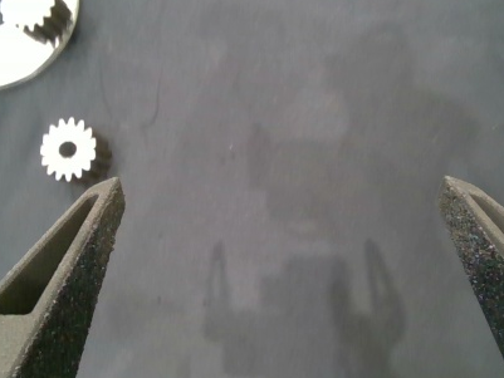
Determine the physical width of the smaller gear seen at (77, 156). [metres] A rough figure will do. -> Approximately 0.05 m.
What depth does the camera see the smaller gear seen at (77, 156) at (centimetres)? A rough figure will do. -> I'd say 28 cm.
